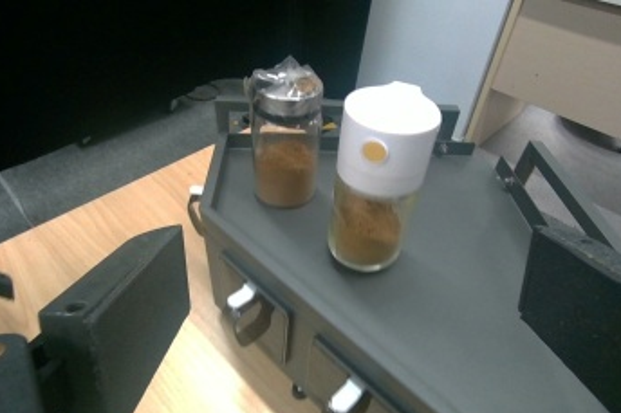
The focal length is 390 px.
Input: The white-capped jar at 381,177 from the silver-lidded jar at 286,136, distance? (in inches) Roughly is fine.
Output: Approximately 4 in.
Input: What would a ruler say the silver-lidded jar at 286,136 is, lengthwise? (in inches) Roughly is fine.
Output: Approximately 5 in.
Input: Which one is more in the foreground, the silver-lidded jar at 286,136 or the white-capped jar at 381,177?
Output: The white-capped jar.
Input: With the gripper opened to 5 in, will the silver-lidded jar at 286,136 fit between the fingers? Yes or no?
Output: Yes.
